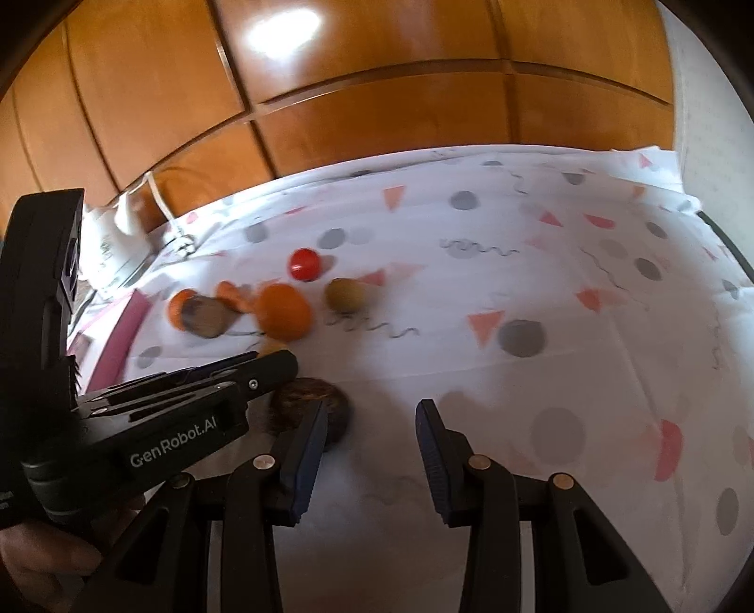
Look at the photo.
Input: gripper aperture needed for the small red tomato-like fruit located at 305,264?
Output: It's about 1.1 inches across.
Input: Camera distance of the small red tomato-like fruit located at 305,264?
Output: Approximately 9.1 inches.
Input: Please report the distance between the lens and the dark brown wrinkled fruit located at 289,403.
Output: Maybe 5.3 inches.
